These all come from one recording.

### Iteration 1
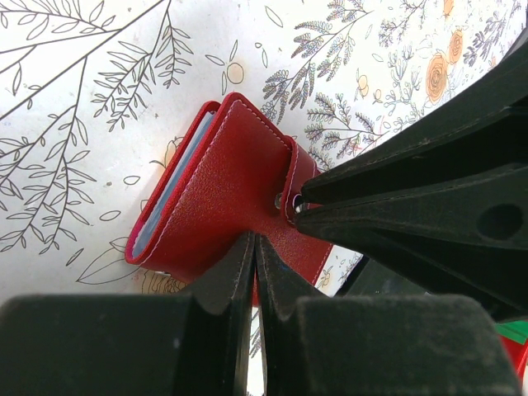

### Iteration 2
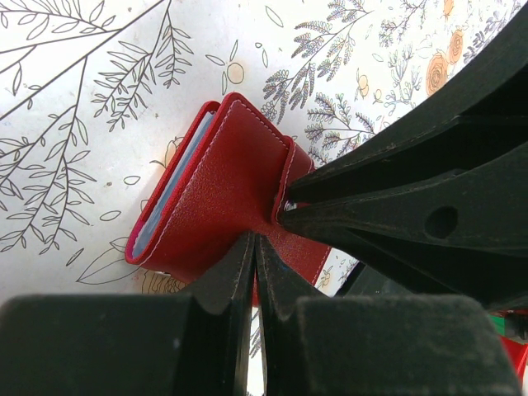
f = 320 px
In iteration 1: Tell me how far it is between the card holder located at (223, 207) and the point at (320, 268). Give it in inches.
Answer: 3.2 in.
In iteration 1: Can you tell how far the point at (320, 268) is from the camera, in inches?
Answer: 7.3 in.
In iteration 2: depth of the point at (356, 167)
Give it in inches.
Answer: 4.6 in.
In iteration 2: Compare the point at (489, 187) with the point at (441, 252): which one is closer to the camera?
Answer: The point at (489, 187).
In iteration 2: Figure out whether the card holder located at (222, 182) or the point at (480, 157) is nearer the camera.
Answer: The point at (480, 157).
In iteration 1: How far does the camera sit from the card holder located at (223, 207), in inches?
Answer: 5.2 in.
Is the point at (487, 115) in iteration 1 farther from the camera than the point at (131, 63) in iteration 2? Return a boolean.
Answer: False
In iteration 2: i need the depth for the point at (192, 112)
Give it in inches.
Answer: 5.3 in.
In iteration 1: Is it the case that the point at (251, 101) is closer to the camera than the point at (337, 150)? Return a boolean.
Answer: True
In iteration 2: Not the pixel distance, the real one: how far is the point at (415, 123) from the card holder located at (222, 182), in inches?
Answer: 2.9 in.
